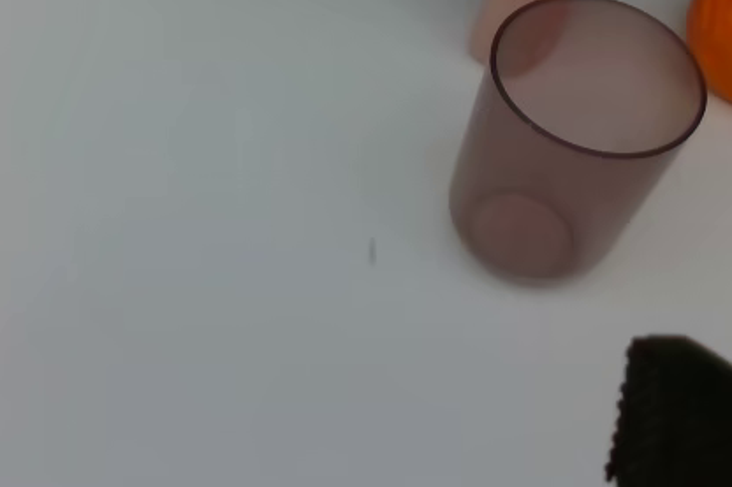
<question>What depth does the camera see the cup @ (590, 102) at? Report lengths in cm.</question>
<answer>37.9</answer>
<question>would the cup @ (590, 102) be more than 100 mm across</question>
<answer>No</answer>
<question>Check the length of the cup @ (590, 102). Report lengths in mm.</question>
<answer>109</answer>
